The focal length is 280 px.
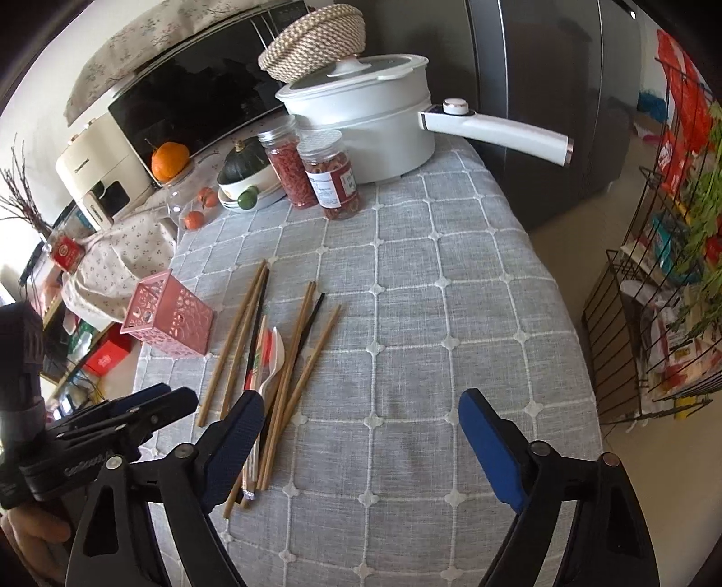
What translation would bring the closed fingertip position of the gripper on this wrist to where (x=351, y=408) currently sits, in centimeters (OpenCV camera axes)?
(-1.2, 4.5, 11.3)

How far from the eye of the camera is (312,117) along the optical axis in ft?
0.96

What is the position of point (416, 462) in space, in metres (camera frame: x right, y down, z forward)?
(0.044, 0.119, 0.204)

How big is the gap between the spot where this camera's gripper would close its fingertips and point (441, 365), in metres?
0.13

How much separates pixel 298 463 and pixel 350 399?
79mm

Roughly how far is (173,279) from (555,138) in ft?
1.57

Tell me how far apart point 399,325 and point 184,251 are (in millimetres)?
435

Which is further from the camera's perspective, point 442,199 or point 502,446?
point 442,199

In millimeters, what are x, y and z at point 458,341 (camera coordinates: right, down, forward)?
(89, 22, 248)

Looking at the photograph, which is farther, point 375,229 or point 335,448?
point 375,229

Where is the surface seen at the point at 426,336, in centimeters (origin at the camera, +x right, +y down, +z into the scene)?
(6.0, 1.8, 25.9)

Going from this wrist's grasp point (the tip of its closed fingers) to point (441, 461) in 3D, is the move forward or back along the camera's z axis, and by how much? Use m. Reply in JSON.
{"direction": "forward", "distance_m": 0.070}

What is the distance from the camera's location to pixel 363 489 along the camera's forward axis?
201mm

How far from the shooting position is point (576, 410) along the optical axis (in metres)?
0.18

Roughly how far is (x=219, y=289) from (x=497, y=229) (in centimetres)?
38.3

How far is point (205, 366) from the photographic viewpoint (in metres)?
0.31

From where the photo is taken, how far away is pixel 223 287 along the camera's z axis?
0.36 metres

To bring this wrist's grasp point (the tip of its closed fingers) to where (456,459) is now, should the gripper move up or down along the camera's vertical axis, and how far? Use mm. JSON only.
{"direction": "down", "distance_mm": 79}

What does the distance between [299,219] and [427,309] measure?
0.809 feet

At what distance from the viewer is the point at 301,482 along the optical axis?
8.46 inches

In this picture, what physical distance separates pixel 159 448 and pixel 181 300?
196 mm

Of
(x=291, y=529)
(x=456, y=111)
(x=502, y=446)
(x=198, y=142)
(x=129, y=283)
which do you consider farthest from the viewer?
(x=129, y=283)

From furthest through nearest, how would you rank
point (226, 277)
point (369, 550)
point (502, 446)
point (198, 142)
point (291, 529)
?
point (198, 142), point (226, 277), point (291, 529), point (369, 550), point (502, 446)

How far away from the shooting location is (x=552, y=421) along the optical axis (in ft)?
0.61

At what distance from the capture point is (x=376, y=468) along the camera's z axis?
0.21 meters

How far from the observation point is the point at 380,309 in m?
0.29

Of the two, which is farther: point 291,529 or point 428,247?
point 428,247
